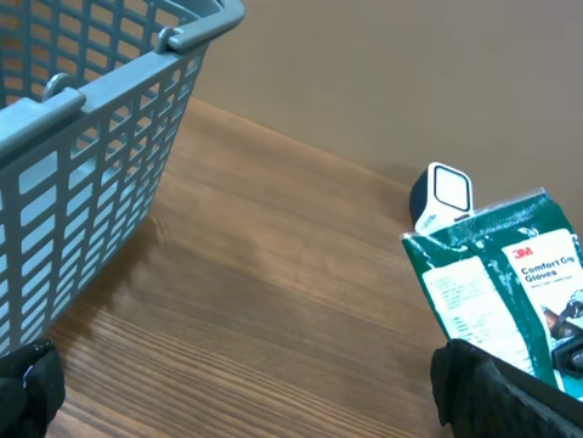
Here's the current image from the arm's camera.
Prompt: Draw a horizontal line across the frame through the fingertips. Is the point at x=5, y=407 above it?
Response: no

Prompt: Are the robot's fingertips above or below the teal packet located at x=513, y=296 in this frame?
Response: below

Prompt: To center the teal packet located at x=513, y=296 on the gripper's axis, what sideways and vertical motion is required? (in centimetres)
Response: 22.4 centimetres to the right; 13.6 centimetres down

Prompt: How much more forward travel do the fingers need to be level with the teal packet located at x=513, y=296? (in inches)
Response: roughly 8.0 inches

